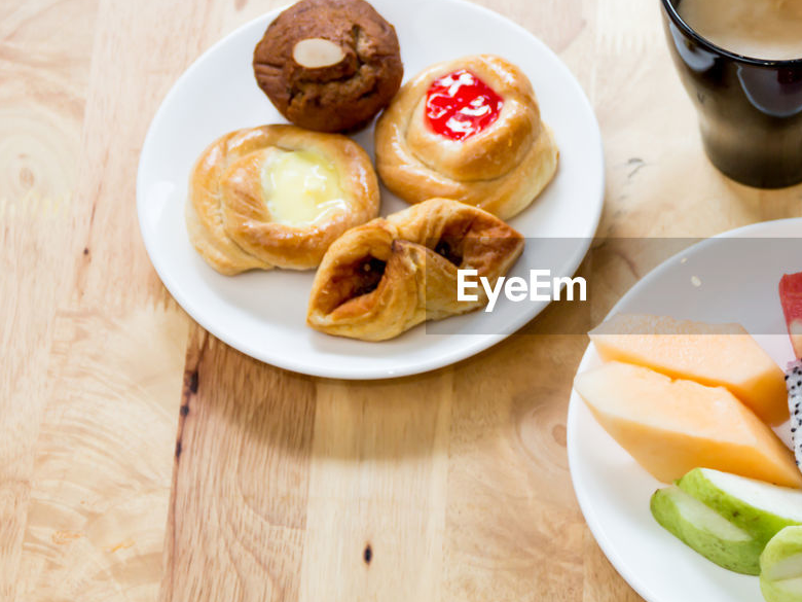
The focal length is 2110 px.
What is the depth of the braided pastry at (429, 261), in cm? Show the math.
Edges: (307, 313), (524, 238)
Physical size ≈ 9.2 cm
Size in the image = √((524 − 307)² + (313 − 238)²) = 230 px
Distance from the camera = focal length × physical size / size in the image = 2110 × 9.2 / 230 = 84.4 cm
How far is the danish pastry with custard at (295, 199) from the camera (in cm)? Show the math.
Edges: (187, 199), (380, 199)
Physical size ≈ 7.9 cm
Size in the image = 380 − 187 = 193 px
Distance from the camera = focal length × physical size / size in the image = 2110 × 7.9 / 193 = 86.4 cm
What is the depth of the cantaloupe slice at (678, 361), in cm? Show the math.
Edges: (593, 335), (789, 413)
Physical size ≈ 8.3 cm
Size in the image = √((789 − 593)² + (413 − 335)²) = 211 px
Distance from the camera = focal length × physical size / size in the image = 2110 × 8.3 / 211 = 83.0 cm
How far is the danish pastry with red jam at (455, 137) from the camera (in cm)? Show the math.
Edges: (375, 148), (559, 150)
Physical size ≈ 7.6 cm
Size in the image = √((559 − 375)² + (150 − 148)²) = 184 px
Distance from the camera = focal length × physical size / size in the image = 2110 × 7.6 / 184 = 87.2 cm
